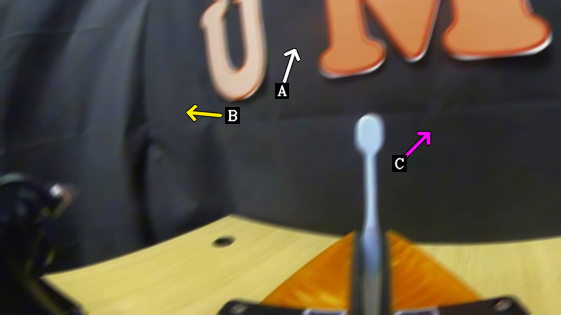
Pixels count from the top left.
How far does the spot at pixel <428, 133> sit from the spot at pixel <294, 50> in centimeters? 28.0cm
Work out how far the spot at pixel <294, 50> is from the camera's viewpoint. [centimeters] 46.9cm
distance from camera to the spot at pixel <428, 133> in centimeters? 38.3cm
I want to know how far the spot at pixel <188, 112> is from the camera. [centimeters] 67.3cm
